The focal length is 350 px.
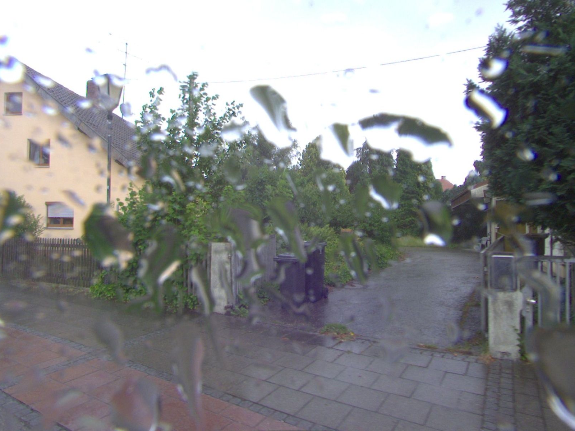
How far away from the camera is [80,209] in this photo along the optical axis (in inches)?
600

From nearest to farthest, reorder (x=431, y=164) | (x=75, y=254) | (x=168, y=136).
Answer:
(x=168, y=136)
(x=75, y=254)
(x=431, y=164)

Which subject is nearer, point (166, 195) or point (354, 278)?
point (166, 195)

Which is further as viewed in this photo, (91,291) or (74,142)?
(74,142)

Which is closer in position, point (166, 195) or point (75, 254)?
point (166, 195)

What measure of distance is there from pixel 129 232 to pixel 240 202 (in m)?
2.23

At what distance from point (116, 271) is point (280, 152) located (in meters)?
35.7

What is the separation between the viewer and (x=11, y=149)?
15.8m

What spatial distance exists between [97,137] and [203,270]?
11.5m

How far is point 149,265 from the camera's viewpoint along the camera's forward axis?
6532mm

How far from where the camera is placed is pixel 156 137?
265 inches

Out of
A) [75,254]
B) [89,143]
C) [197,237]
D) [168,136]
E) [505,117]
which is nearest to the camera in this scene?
[505,117]

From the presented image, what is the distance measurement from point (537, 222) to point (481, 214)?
23.1 m

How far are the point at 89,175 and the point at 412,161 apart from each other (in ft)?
106

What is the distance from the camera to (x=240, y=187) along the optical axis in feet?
24.1

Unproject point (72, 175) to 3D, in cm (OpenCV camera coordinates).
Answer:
(-925, -163, 1534)

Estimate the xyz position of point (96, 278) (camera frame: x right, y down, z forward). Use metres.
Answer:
(-3.86, 1.23, 7.19)

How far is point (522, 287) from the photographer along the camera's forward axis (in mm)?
3535

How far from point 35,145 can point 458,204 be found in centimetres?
2370

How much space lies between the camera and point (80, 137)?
50.5 feet

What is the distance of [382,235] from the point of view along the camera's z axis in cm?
1855

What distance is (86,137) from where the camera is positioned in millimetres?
15371

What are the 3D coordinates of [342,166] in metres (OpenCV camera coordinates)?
(5.15, -4.40, 32.87)
